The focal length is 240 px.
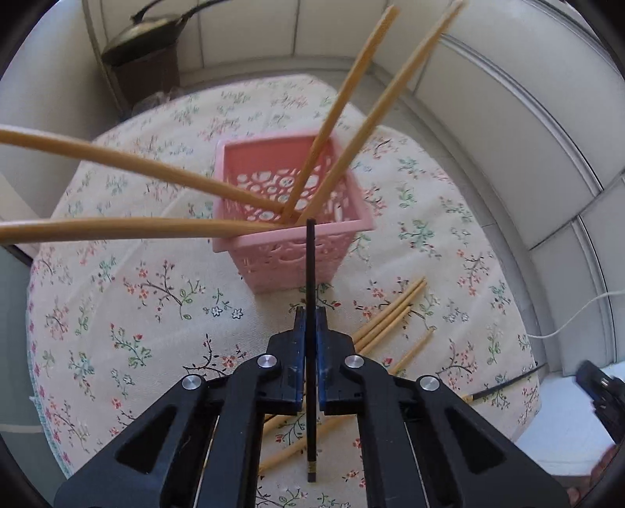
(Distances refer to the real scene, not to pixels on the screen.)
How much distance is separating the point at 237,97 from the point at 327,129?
26.7 cm

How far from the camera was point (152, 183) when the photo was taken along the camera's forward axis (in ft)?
0.73

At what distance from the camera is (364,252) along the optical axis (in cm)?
22.2

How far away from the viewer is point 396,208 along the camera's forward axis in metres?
0.25

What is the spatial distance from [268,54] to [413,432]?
4.002 feet

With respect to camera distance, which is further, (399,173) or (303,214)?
(399,173)

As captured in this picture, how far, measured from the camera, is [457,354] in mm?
188

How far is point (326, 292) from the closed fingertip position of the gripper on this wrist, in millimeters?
72

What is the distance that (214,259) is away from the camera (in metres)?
0.20

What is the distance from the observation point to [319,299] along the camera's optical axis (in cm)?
19.9

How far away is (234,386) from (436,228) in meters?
0.25

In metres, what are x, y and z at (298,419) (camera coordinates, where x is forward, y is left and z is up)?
(0.155, 0.011, -0.127)

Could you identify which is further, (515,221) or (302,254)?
(515,221)

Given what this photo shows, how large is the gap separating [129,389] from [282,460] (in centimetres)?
14.3

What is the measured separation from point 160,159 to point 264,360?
0.28m

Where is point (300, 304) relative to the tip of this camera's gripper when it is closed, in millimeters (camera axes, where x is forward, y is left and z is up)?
(65, 10, -6)

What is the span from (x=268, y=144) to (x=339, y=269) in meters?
0.12

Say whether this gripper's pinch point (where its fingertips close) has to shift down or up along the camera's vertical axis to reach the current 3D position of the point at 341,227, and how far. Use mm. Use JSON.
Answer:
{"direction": "up", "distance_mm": 48}

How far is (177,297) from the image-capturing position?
18.4 centimetres

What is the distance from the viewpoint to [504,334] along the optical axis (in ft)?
0.65

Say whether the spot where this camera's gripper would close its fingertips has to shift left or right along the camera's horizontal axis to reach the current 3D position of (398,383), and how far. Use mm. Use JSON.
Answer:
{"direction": "right", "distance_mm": 30}

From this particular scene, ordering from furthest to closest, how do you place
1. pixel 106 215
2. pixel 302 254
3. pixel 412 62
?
pixel 106 215 → pixel 302 254 → pixel 412 62

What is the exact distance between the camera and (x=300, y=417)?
0.16 metres

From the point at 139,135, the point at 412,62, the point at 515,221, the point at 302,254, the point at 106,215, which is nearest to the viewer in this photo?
the point at 412,62

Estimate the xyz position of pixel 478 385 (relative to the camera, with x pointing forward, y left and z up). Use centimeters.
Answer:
(17.5, -16.8, -13.2)

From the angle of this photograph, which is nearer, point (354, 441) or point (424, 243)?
point (354, 441)

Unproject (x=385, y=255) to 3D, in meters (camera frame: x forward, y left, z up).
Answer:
(0.223, -0.070, 0.000)
